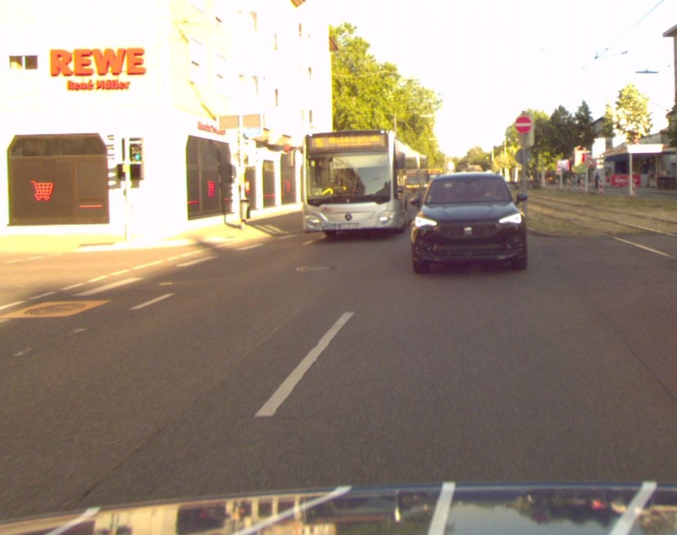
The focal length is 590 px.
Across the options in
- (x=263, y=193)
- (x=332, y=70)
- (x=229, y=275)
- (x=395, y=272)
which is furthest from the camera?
(x=332, y=70)

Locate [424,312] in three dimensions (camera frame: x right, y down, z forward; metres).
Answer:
(1.14, 0.54, 7.45)

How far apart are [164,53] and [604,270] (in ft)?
51.9

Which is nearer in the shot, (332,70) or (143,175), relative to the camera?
(143,175)

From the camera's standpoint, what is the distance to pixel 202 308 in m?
8.75

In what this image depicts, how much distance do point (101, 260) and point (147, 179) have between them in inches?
222

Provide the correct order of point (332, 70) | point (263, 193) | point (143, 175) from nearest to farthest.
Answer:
point (143, 175)
point (263, 193)
point (332, 70)

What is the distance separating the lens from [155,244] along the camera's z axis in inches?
736

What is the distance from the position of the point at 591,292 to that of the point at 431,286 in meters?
2.47

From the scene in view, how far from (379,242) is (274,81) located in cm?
1496

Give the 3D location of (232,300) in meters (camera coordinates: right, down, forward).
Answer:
(-1.41, 0.43, 9.18)

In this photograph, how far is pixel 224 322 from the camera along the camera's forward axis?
7829 millimetres

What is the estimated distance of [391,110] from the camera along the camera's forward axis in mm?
60922

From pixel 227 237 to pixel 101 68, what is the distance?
23.4ft

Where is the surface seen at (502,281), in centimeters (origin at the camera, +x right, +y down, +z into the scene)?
(263, 23, 910)

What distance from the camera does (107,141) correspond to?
20416 millimetres

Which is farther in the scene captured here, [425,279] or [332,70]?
[332,70]

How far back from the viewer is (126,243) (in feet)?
59.5

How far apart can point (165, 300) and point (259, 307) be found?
1671 mm

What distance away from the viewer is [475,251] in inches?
336

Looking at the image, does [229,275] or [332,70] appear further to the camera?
[332,70]

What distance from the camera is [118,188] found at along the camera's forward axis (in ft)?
67.5

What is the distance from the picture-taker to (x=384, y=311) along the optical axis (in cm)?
770
